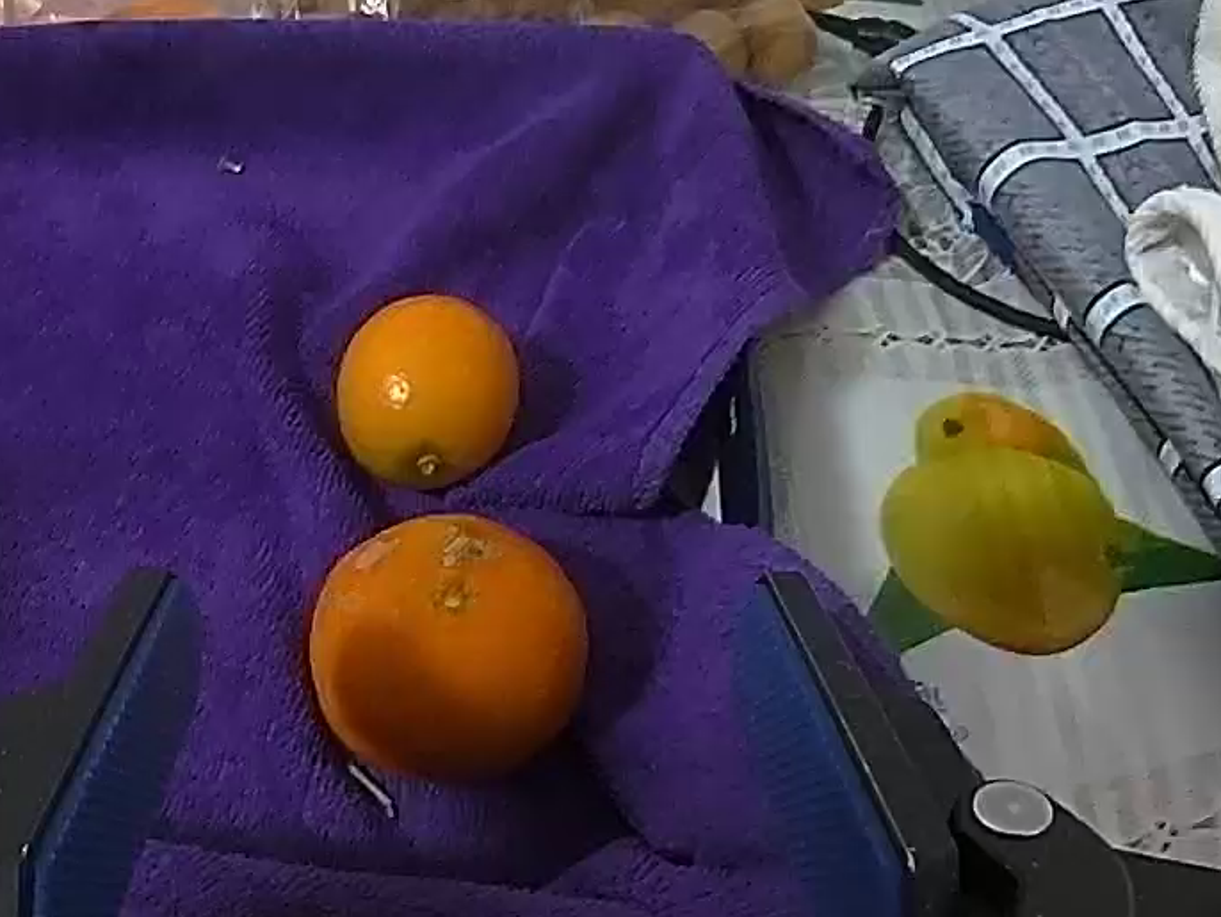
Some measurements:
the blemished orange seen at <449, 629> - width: 3.9 centimetres
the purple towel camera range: 24.0 centimetres
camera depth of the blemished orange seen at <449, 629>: 14.6 centimetres
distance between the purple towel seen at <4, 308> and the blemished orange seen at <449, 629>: 14.7 centimetres
